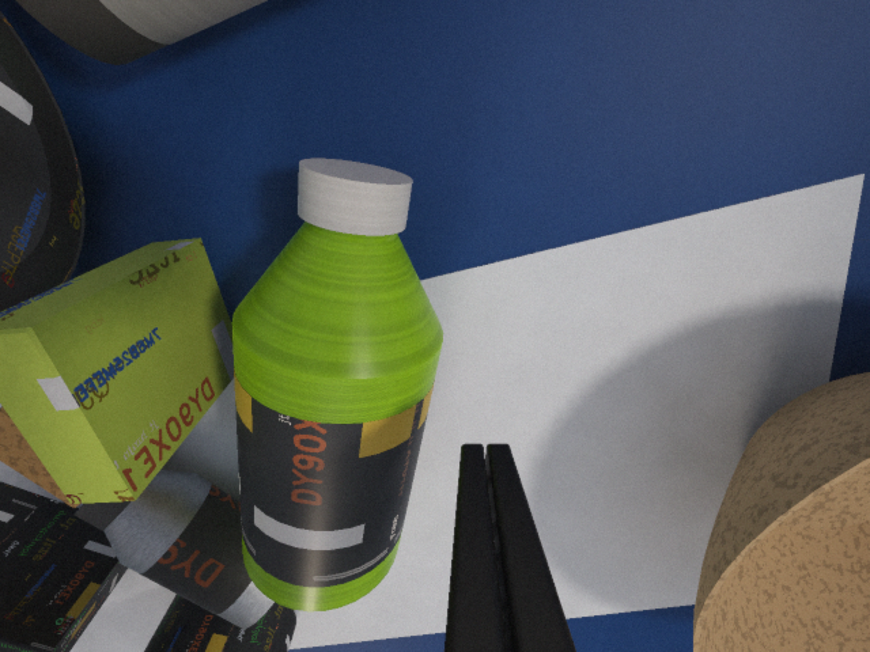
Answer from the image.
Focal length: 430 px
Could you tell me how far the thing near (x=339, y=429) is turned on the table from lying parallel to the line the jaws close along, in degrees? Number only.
79
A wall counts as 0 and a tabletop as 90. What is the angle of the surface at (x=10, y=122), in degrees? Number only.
90
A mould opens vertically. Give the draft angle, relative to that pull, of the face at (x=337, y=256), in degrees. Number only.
57
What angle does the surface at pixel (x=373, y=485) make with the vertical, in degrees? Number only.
55
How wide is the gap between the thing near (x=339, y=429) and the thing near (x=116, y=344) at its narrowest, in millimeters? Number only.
13
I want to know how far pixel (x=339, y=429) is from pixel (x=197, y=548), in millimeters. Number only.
124
